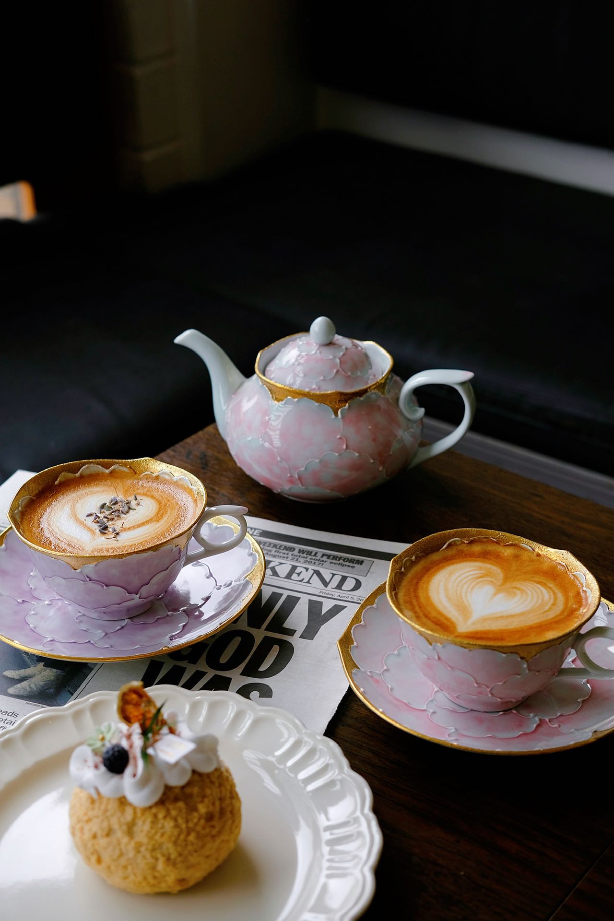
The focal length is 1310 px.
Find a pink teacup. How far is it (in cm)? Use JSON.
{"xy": [119, 568], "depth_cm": 67.4}
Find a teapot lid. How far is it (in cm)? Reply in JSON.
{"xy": [324, 361], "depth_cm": 79.1}
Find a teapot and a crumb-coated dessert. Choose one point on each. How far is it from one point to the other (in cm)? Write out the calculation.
Teapot: pixel (324, 414), depth: about 78.6 cm
Crumb-coated dessert: pixel (151, 799), depth: about 54.1 cm
Offset in the image plane: about 18.4 cm
Depth offset = 78.6 - 54.1 = 24.5 cm
Distance = sqrt(offset in the image plane^2 + depth offset^2) = sqrt(18.4^2 + 24.5^2) = 30.6 cm
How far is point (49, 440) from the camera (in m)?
1.008
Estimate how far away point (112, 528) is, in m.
0.701
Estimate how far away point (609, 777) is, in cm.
63.3
